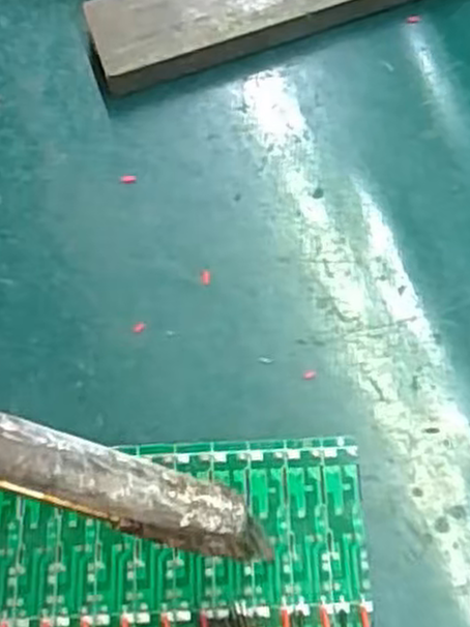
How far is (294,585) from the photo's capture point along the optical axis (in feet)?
0.763

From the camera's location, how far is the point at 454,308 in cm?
26.4

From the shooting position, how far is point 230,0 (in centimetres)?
28.1

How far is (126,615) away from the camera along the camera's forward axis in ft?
0.760

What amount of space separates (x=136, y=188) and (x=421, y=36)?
4.93 inches

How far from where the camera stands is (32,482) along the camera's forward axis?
0.175 meters

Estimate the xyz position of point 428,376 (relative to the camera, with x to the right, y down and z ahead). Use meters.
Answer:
(0.062, 0.019, 0.259)

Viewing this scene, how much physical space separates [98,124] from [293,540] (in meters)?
0.157

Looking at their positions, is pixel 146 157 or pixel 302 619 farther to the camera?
pixel 146 157

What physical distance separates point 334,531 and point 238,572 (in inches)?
1.14

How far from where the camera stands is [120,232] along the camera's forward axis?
275 millimetres

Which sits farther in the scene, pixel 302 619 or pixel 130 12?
pixel 130 12

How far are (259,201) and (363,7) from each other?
8.8 cm

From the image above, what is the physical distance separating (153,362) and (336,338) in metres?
0.060

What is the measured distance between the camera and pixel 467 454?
252 mm

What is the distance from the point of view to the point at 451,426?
10.04 inches

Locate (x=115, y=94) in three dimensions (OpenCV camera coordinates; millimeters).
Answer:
(-45, -82, 288)

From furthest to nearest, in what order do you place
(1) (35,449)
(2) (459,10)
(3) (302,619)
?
1. (2) (459,10)
2. (3) (302,619)
3. (1) (35,449)

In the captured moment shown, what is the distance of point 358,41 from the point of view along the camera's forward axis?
296 mm

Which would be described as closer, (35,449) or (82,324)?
(35,449)

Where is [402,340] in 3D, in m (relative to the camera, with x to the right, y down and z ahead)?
(0.055, 0.008, 0.262)

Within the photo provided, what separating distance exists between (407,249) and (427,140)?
0.143ft

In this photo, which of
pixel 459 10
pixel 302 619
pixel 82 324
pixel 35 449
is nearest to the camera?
pixel 35 449
